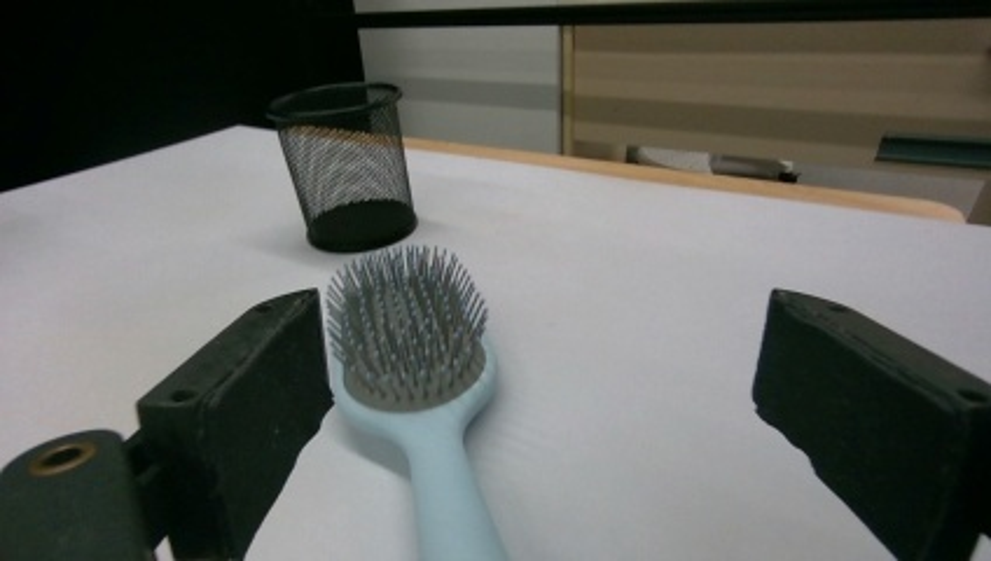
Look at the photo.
object width the cup at pixel (335, 120): 7cm
the cup at pixel (335, 120) end-to-end length: 13cm
the hairbrush at pixel (414, 358) camera range: 20cm
the cup at pixel (335, 120) range from camera: 31cm
